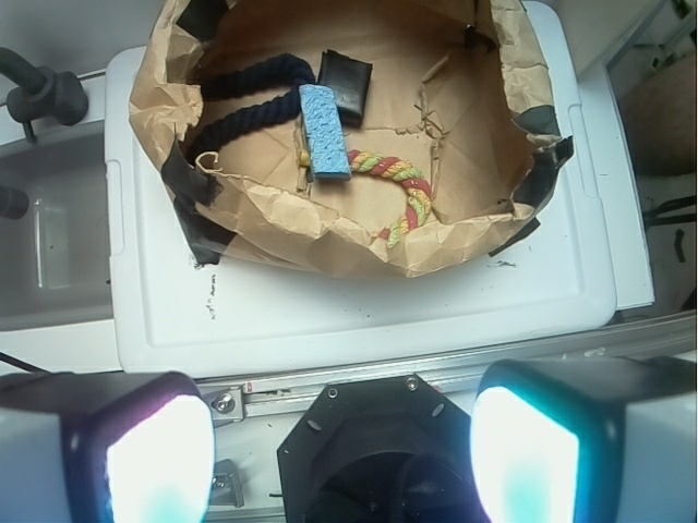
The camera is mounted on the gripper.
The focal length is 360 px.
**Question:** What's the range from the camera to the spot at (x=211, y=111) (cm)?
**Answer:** 30.0 centimetres

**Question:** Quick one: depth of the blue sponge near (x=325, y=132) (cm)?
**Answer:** 26.9 centimetres

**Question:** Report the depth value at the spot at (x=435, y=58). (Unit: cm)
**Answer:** 29.3 centimetres

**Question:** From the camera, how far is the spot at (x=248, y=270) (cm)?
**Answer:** 29.7 centimetres

